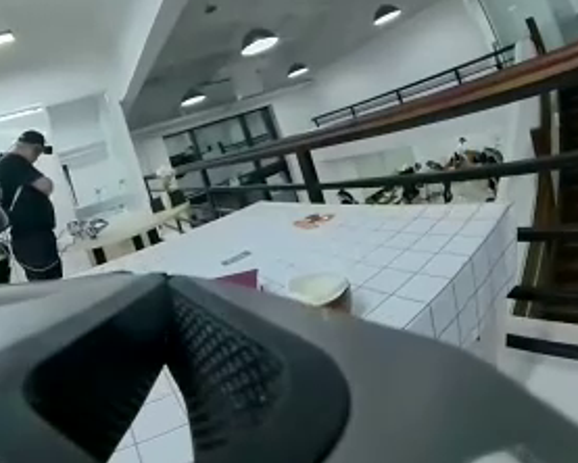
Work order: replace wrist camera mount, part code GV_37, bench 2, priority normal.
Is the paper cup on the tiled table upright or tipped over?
Upright

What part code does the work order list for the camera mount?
GV_37

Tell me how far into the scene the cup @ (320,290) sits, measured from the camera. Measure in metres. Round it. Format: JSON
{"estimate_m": 0.5}

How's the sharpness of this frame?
Soft and a bit blurry

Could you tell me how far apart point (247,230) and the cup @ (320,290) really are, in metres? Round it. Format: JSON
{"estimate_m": 0.6}

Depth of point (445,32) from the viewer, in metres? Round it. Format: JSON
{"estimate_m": 4.9}

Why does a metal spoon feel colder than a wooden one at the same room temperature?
Metal conducts heat away from your hand faster than wood does.

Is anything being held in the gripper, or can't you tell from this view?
I can't tell, since the fingertips aren't clearly visible in this view.

